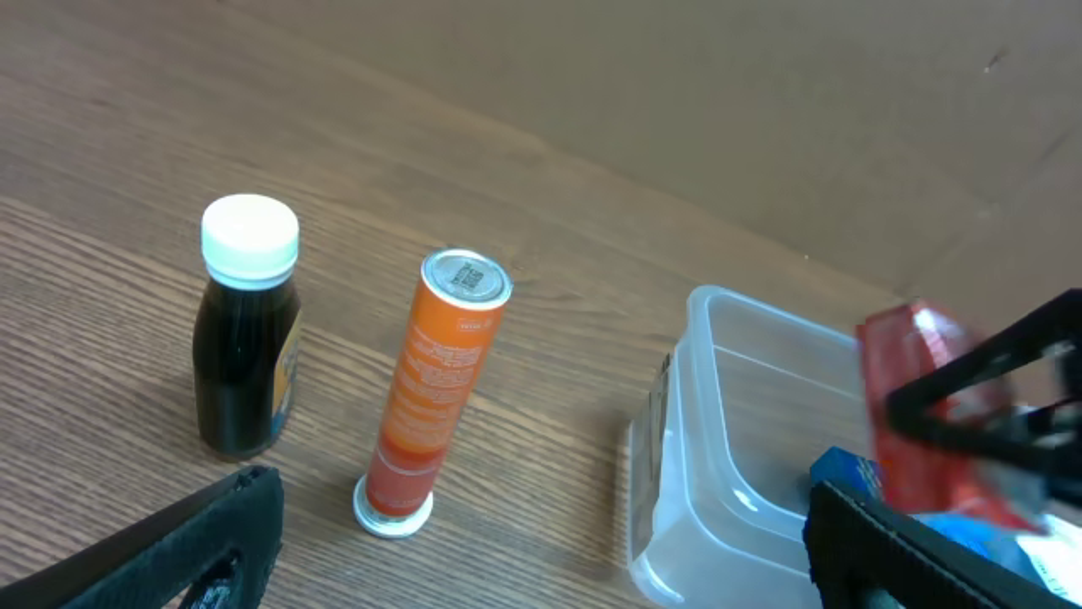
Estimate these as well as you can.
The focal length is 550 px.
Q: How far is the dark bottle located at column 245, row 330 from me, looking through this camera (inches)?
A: It's 7.5 in away.
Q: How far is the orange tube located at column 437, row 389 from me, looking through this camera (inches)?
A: It's 6.9 in away.
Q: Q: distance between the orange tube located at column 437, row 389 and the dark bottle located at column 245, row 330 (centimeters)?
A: Estimated: 7.3 cm.
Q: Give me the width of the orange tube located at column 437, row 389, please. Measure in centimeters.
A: About 2.6 cm.
